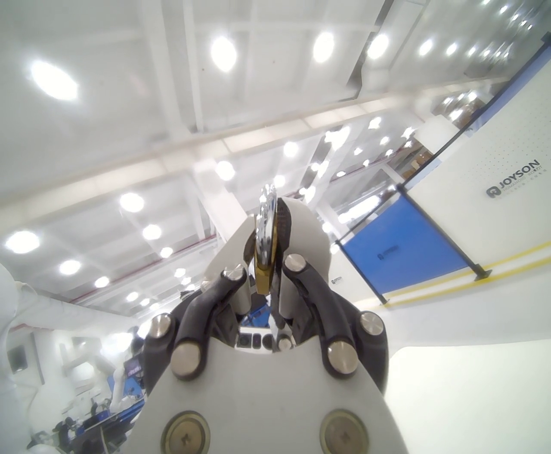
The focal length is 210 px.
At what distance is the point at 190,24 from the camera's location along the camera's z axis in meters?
2.475

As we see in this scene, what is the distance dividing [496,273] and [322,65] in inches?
164.74

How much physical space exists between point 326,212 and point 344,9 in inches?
186.07

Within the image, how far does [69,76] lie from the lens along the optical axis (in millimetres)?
2195

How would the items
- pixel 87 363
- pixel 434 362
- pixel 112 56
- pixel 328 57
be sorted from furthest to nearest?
pixel 87 363
pixel 328 57
pixel 112 56
pixel 434 362

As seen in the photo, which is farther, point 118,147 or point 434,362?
point 118,147

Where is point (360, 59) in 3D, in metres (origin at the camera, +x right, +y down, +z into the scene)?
(1.828, -3.463, 4.294)

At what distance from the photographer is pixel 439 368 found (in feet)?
1.347

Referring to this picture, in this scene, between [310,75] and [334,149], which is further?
[334,149]

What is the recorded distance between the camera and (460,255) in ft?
6.426

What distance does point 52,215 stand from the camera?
2.583 m

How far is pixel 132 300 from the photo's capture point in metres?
6.007

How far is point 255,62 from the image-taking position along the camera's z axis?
3.252m

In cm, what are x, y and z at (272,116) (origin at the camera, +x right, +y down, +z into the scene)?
(-5.4, -209.8, 416.8)

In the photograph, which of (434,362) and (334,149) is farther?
(334,149)

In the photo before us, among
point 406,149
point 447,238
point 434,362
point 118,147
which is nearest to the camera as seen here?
point 434,362

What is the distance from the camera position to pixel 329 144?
5147mm

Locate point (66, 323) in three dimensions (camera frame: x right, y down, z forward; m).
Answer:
(-4.897, 2.443, 4.460)

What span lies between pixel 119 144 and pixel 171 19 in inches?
73.39

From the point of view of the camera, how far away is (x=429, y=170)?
6.215 feet

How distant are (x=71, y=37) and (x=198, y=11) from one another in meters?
1.495

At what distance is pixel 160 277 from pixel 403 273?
5.983 m

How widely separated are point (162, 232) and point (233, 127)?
112.03 inches
